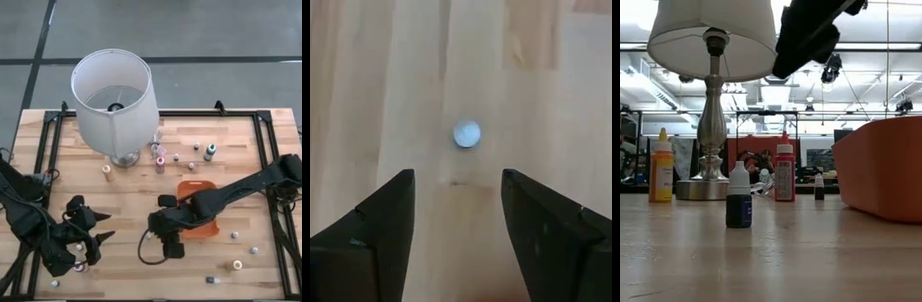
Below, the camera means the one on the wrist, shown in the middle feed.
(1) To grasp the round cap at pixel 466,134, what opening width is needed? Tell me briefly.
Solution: I'd estimate 21 millimetres.
